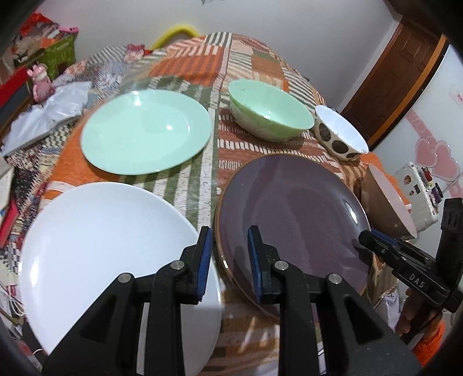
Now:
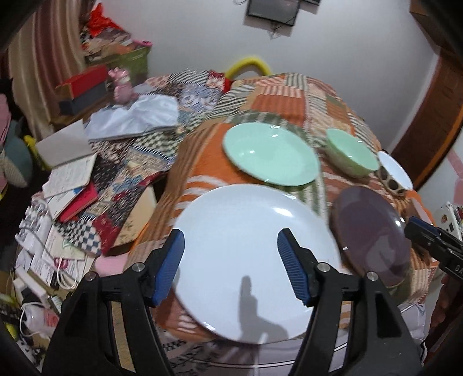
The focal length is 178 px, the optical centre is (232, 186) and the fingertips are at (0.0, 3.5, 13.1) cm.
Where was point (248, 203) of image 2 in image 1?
[93, 209]
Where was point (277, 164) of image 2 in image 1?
[146, 144]
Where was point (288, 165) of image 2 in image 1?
[162, 141]
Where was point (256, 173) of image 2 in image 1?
[111, 164]
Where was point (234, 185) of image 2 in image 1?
[77, 188]
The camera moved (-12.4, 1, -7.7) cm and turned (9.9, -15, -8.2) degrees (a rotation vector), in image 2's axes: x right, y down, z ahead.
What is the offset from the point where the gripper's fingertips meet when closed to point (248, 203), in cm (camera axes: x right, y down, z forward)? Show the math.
Match in image 1: (93, 209)
Lens distortion: too large to triangulate
Depth by eye ~ 22.2 cm
Right of the camera = (x - centre x) * depth / focal length = (248 - 232) * 22.2 / 178 = 2.0 cm
Down from the camera = (y - centre y) * depth / focal length = (203 - 186) * 22.2 / 178 = 2.1 cm
Offset = (right, down, depth) - fingertips = (2.0, 2.1, 22.2) - (0.0, 3.5, 13.1) = (2.0, -1.4, 9.1) cm
Between the fingers? no
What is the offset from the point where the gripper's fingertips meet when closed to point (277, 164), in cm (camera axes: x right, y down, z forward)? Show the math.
Match in image 1: (146, 144)
Lens distortion: too large to triangulate
Depth by eye ~ 30.5 cm
Right of the camera ~ 7.9 cm
Down from the camera ~ -4.0 cm
Offset = (right, down, depth) - fingertips = (7.9, -4.0, 30.5) - (0.0, 3.5, 13.1) = (7.9, -7.5, 17.4) cm
Between the fingers? no
